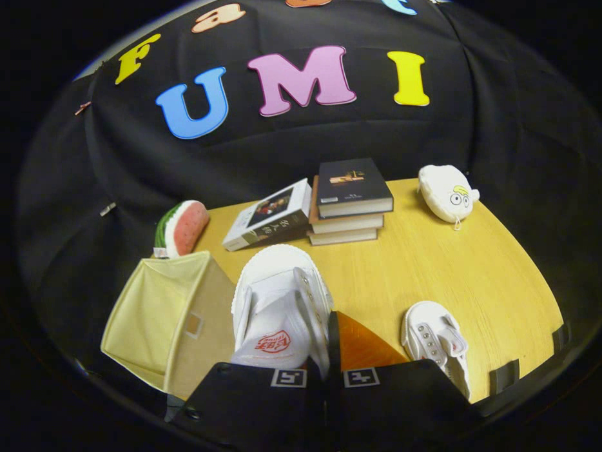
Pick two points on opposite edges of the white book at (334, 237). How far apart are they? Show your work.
Real span ≈ 16.1 cm
Opposite edges: (310, 239), (376, 234)
Apparent span = sqrt((376 - 310)^2 + (239 - 234)^2) = 66 px
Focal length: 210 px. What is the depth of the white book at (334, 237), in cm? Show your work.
Distance from the camera = focal length * real span / apparent span = 210 * 16.1 / 66 = 51.2 cm
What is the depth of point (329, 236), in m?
0.503
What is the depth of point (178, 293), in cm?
36.4
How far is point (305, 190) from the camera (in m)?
0.532
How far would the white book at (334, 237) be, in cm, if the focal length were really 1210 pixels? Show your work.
Distance from the camera = focal length * real span / apparent span = 1210 * 16.1 / 66 = 295.2 cm
